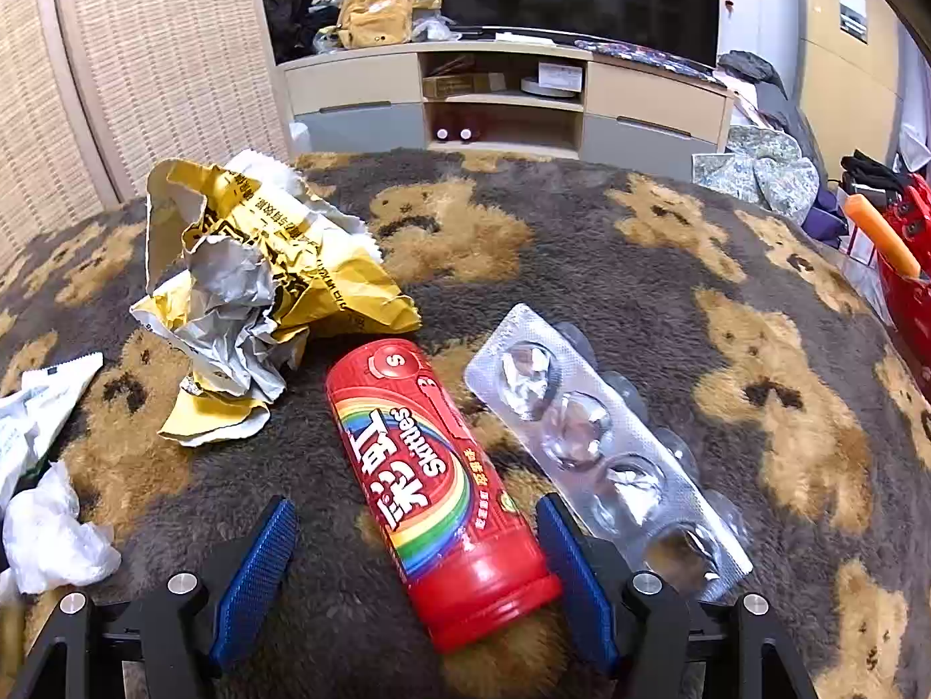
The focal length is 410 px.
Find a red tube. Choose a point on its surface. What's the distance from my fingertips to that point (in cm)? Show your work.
Where the fingertips would meet: pixel (413, 512), depth ≈ 12.9 cm
Red tube: pixel (469, 561), depth ≈ 8.7 cm
Ahead = object depth − fingertip depth = 8.7 − 12.9 = -4.2 cm
Right of the fingertips ≈ 1.2 cm
Down from the fingertips ≈ 0.0 cm
Distance = √(ahead² + right² + down²) = √((-4.2)² + 1.2² + 0.0²) = 4.4 cm
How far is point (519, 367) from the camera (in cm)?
13.2
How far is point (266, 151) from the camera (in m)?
0.799
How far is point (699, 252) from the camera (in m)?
0.193
